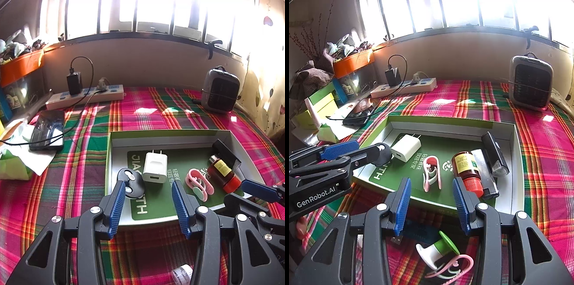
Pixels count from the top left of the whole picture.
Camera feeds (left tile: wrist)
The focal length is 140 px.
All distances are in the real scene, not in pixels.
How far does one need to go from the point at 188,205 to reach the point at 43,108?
1.603 ft

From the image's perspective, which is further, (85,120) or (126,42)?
(126,42)

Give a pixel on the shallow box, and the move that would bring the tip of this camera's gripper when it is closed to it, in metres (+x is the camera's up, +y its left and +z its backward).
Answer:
(225,133), offset (0.063, -0.166, -0.113)

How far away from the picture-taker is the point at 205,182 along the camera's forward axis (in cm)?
17.2

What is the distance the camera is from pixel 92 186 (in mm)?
178

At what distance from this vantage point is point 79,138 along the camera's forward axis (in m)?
0.250

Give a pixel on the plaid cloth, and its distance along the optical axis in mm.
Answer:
(78,175), 189 mm

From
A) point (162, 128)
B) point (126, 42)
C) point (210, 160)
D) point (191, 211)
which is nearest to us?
point (191, 211)

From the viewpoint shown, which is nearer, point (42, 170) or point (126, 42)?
point (42, 170)

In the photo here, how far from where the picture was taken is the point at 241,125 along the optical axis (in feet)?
1.118

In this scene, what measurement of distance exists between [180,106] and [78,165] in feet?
1.047

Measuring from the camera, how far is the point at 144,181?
18.7 cm

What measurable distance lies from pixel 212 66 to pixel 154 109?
1.235 feet

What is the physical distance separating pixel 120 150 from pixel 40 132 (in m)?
0.180

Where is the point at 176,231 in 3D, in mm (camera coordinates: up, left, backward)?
(-108, -41, -136)

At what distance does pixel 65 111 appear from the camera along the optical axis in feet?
1.112

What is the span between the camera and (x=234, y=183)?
0.156 metres

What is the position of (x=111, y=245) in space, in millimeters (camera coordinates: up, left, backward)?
(-118, 37, -120)

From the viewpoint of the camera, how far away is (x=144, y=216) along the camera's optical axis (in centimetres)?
14.8
